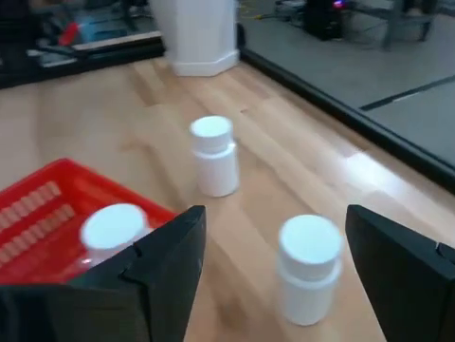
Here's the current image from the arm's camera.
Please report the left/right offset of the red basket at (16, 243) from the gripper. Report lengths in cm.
It's 20.2 cm to the left.
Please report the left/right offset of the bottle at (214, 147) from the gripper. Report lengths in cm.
It's 4.5 cm to the left.
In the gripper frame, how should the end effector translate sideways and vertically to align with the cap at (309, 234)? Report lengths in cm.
It's 2.1 cm to the right and 4.2 cm down in the gripper's frame.
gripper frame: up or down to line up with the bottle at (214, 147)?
The gripper should go down.
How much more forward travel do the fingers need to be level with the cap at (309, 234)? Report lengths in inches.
Roughly 2.3 in.
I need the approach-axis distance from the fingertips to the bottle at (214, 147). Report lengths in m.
The bottle at (214, 147): 0.164 m.
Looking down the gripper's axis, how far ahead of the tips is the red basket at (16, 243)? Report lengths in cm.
Around 11.3 cm forward.
